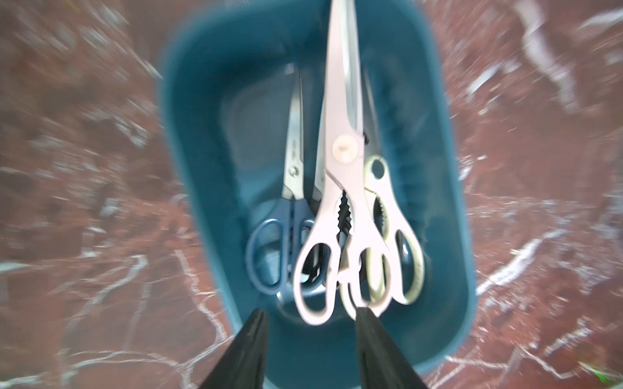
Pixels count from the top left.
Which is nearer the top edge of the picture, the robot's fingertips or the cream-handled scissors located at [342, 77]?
The cream-handled scissors located at [342, 77]

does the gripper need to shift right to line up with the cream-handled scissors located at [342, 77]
Yes

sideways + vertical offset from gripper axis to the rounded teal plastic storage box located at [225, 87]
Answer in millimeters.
67 mm to the left, 81 mm up

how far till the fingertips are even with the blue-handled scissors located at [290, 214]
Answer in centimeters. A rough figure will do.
9 cm

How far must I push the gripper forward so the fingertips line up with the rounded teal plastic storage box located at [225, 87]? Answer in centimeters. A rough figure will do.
13 cm

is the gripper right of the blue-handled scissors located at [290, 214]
Yes

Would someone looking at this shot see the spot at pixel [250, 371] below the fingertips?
Yes

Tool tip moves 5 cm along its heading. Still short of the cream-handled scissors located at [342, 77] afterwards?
Yes

